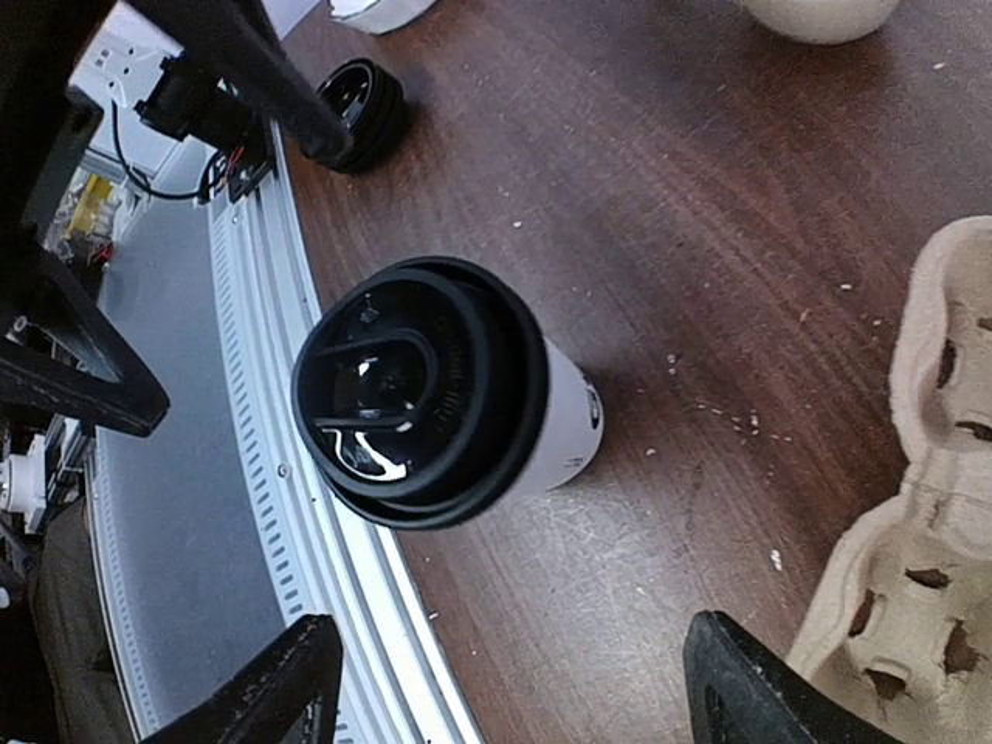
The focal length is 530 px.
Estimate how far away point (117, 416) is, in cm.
10.4
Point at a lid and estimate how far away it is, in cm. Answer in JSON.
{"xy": [419, 383], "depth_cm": 15.4}
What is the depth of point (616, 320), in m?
0.257
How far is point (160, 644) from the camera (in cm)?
42.1
